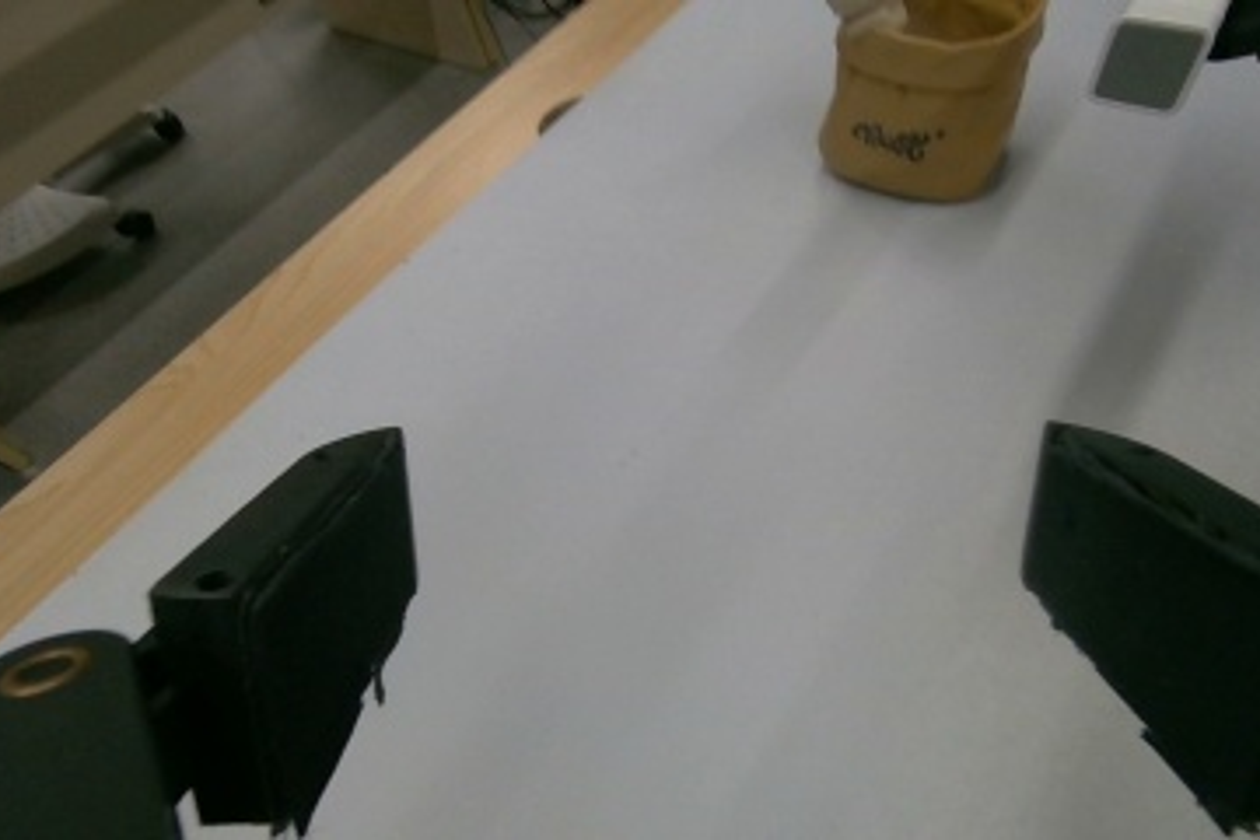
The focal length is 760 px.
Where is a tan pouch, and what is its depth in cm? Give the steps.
Location: (932, 54)
Edges: (838, 74), (1017, 106)
Apparent span = sqrt((1017 - 838)^2 + (106 - 74)^2) = 182 px
Physical span ≈ 7.2 cm
Depth = focal length * physical span / apparent span = 760 * 7.2 / 182 = 30.1 cm
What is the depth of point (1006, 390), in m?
0.28
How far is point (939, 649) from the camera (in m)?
0.24
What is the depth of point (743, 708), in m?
0.24
